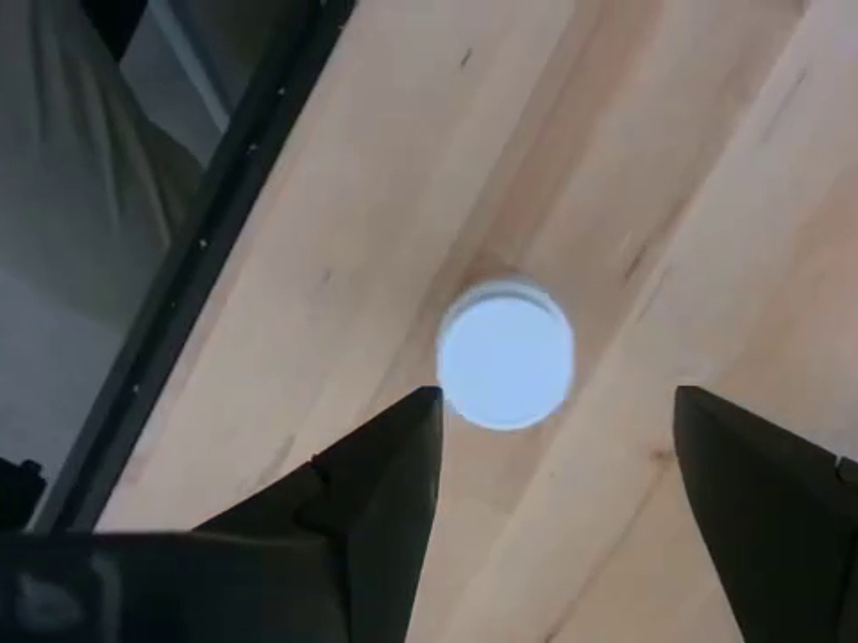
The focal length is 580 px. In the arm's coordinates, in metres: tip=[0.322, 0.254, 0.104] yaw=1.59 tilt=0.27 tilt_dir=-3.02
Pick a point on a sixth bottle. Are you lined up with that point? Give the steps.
Sixth bottle: at (506, 358)
Going straight down, the gripper lands at: (561, 375)
Error right in the image ≈ -0.014 m
Error up in the image ≈ 0.004 m
Image right, in the arm's axes = (cos(yaw), sin(yaw)) = (cos(1.59), sin(1.59)) = (-0.019, 1.000)
Image up, in the arm's axes = (-sin(yaw), cos(yaw)) = (-1.000, -0.019)
Move = error right × image right + error up × image up = -0.014 × (-0.019, 1.000) + 0.004 × (-1.000, -0.019) = (-0.004, -0.014) m
New position = tip + move = (0.322, 0.254) + (-0.004, -0.014) = (0.318, 0.240) m
Length of the move = √((-0.004)² + (-0.014)²) = 0.015 m
Lined up (within 0.02 m)? 0.015 < 0.02, so yes
